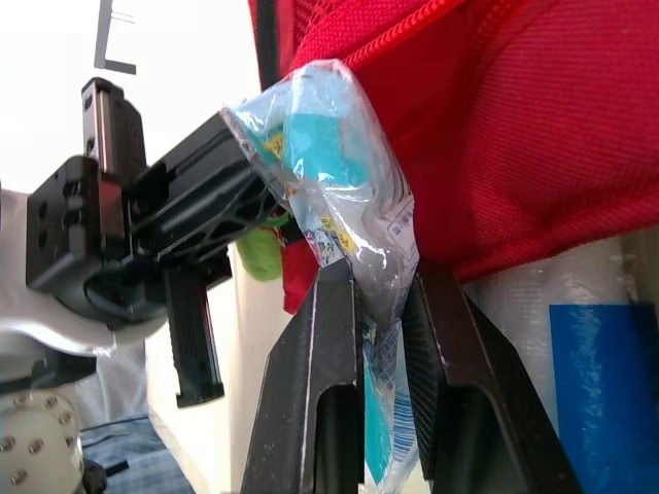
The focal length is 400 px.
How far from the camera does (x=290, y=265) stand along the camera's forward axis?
0.15m

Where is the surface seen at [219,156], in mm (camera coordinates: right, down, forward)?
(-31, -25, 110)

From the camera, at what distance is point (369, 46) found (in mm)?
80

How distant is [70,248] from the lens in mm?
112

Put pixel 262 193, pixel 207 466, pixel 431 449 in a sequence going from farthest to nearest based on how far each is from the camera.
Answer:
pixel 207 466, pixel 262 193, pixel 431 449

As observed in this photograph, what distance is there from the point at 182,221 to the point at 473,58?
88 mm

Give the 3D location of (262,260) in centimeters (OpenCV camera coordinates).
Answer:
(-3.1, 0.5, 17.7)

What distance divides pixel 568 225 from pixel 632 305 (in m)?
0.02

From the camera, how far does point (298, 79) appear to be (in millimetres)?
73

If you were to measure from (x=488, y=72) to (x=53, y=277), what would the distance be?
0.13 metres

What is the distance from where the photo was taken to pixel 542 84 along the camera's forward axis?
0.225ft

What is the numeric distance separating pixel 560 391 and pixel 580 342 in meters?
0.01

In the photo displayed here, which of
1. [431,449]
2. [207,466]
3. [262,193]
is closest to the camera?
[431,449]

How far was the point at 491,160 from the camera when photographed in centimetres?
8.0

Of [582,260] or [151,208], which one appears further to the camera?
[151,208]

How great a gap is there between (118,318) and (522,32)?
0.461 ft

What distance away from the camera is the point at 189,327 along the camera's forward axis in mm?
134

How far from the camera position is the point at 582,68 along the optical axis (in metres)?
0.06

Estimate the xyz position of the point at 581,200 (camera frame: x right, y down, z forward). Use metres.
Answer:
(0.043, -0.008, 0.069)

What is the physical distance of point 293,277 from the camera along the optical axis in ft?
0.48

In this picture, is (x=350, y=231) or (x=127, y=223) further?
(x=127, y=223)

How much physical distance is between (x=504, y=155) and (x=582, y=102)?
0.02 meters

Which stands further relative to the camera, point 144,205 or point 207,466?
point 207,466
